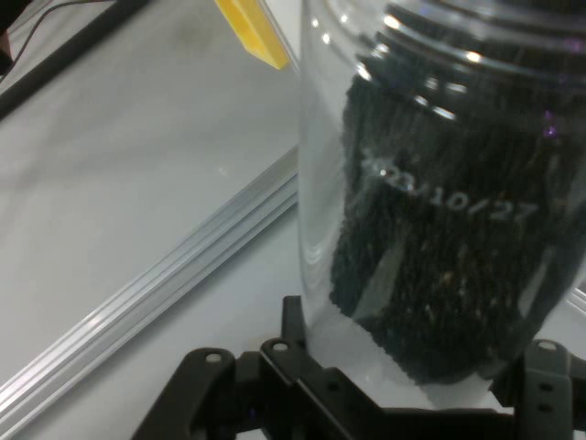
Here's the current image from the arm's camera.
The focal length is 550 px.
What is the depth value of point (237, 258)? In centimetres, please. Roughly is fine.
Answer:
94 centimetres
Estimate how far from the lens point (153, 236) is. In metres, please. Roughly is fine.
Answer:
1.02 metres
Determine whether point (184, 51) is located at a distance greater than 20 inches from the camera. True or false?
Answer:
True
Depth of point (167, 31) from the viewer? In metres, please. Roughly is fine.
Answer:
1.37 metres
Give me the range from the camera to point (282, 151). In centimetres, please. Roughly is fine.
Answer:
106 centimetres
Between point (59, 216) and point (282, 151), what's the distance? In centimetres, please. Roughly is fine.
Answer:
47 centimetres
